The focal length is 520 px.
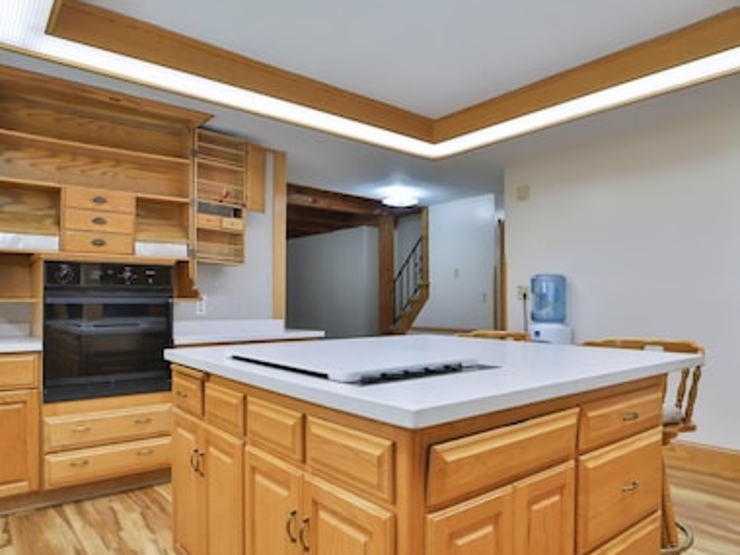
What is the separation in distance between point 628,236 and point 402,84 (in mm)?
2023

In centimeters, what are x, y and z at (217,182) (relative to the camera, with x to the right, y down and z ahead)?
(-114, -71, 403)

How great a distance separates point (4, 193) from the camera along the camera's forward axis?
3315mm

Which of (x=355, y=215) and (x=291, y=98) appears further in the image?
(x=355, y=215)

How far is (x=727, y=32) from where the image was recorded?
237cm

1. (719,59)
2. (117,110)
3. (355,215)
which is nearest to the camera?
(719,59)

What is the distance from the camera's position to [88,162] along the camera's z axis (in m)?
3.56

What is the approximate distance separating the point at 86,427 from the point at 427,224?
5515 mm

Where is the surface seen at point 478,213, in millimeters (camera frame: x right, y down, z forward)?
(1508, -873, 7186)

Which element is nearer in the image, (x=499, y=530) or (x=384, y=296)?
(x=499, y=530)

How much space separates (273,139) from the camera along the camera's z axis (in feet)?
13.2

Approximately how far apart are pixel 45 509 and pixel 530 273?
379 centimetres

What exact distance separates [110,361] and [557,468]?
2774mm

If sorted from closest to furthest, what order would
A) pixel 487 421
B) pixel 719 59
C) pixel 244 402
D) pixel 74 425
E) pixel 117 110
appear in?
1. pixel 487 421
2. pixel 244 402
3. pixel 719 59
4. pixel 74 425
5. pixel 117 110

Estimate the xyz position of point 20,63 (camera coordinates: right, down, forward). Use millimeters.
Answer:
(-1821, -1115, 2852)

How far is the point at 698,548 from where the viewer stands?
2.29 m

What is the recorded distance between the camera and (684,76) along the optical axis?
264 cm

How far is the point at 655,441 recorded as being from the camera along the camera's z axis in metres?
1.73

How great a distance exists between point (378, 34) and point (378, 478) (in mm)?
2227

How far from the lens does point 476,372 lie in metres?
1.44

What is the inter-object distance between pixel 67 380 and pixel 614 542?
290 centimetres

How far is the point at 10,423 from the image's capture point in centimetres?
286

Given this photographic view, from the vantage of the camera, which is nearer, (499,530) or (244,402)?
(499,530)
